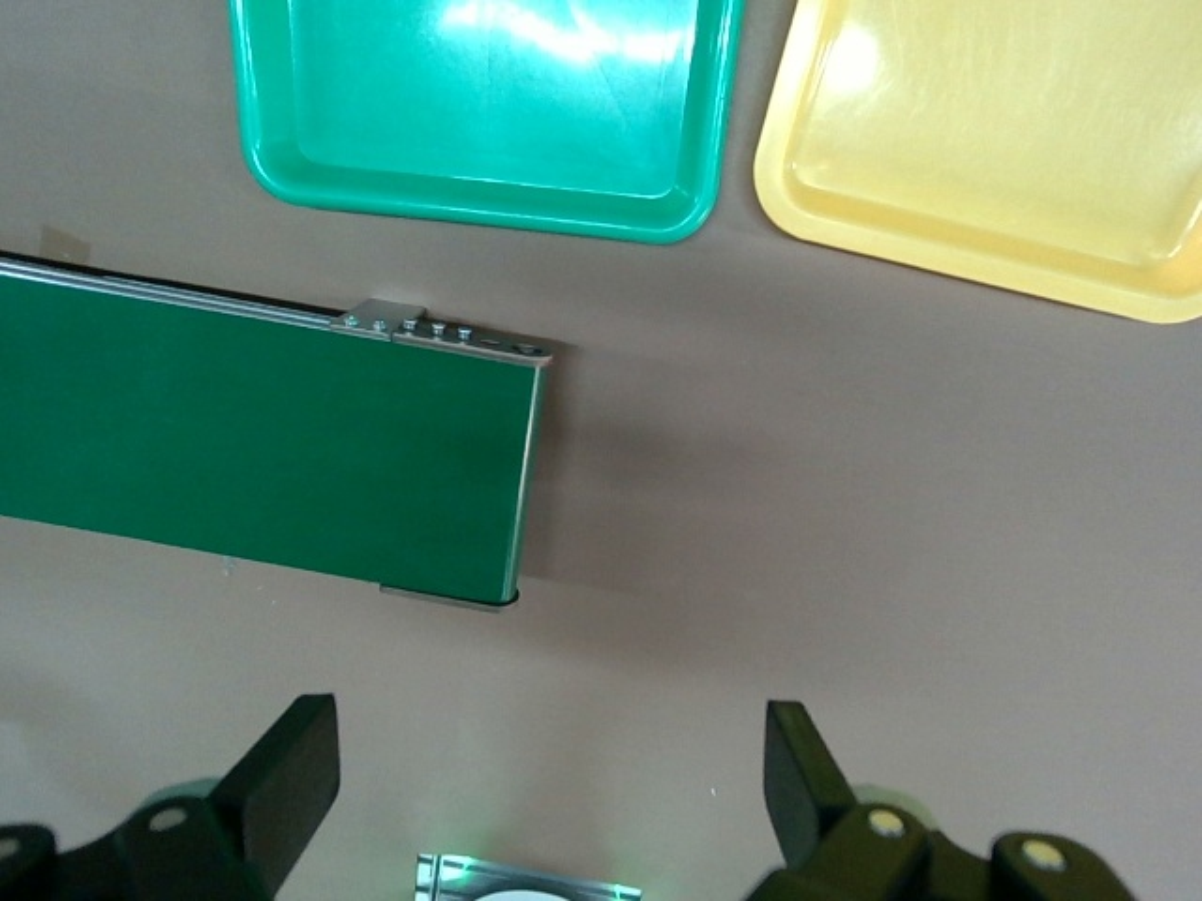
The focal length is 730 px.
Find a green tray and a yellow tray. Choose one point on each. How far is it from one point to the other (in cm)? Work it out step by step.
Green tray: at (570, 117), depth: about 38.8 cm
Yellow tray: at (996, 141), depth: about 37.7 cm
Difference across the image: about 22.4 cm
Depth difference = 38.8 - 37.7 = 1.1 cm
Straight-line distance = sqrt(difference across the image^2 + depth difference^2) = sqrt(22.4^2 + 1.1^2) = 22.4 cm
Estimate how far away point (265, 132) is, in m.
0.38
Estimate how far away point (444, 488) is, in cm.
40.6
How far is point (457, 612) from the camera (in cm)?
52.5
